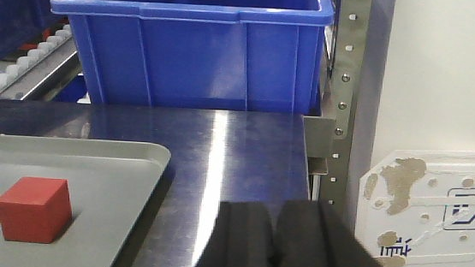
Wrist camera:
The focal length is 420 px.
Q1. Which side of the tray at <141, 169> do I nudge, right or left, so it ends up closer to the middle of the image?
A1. Left.

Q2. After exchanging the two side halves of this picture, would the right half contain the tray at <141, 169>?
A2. Yes.

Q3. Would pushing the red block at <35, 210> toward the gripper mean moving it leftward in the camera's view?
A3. No.

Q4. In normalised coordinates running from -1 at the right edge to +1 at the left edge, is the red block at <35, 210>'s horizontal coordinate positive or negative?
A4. Positive.

